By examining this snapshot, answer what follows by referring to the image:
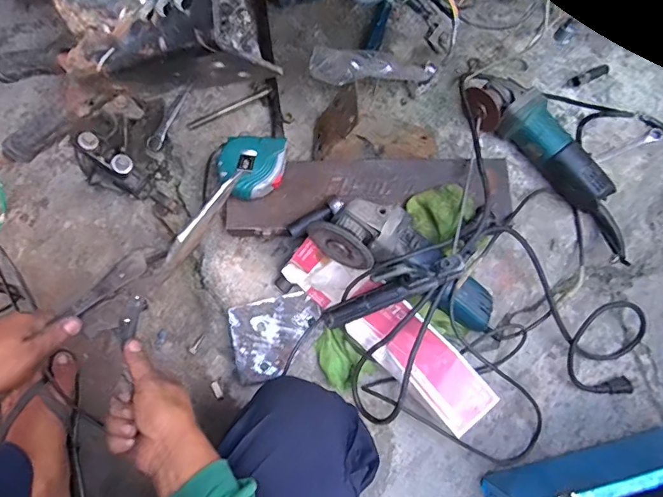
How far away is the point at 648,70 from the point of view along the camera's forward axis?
0.838 metres

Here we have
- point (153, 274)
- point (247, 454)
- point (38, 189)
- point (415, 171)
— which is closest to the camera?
point (247, 454)

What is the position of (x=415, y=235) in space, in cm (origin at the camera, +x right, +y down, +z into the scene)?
(11.4, -1.8, 60.6)

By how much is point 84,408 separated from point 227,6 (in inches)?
24.20

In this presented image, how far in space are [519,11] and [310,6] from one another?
402 millimetres

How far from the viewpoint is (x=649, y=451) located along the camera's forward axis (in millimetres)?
618

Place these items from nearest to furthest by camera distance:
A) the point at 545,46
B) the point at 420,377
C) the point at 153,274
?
the point at 153,274 → the point at 420,377 → the point at 545,46

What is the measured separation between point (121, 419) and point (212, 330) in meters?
0.253

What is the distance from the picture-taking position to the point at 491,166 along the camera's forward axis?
2.289 feet

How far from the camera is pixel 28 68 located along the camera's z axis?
0.367 m

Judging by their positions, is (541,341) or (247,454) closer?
(247,454)

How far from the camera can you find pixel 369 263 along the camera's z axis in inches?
22.70

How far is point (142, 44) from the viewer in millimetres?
271

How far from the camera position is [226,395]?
0.690 m

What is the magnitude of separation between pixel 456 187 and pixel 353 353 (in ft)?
0.946

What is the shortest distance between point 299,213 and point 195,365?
28.7 cm

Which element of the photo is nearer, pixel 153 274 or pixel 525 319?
pixel 153 274

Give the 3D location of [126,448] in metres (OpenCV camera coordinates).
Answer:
(-0.210, 0.205, 0.459)

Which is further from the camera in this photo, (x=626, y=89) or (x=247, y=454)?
(x=626, y=89)

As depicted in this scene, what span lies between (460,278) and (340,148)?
25.6 cm

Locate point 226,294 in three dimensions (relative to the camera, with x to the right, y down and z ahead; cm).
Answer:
(-16.2, 7.1, 69.1)

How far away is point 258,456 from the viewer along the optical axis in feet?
1.494

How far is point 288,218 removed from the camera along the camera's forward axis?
67.3 centimetres
